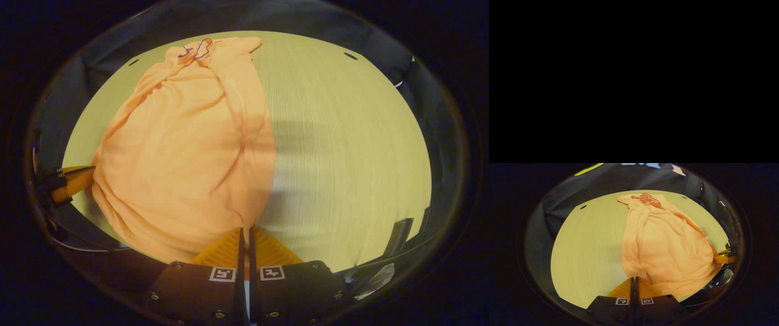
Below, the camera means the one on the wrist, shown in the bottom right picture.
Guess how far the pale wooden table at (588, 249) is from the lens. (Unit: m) roughly 0.201 m
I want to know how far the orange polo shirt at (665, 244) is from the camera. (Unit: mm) roughly 185 mm
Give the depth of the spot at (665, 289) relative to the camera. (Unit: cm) roughly 12.7 cm
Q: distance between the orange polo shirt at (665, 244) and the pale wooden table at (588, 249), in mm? roughly 234 mm
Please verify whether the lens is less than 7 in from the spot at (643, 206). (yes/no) no
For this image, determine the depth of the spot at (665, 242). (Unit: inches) roughly 7.4 in
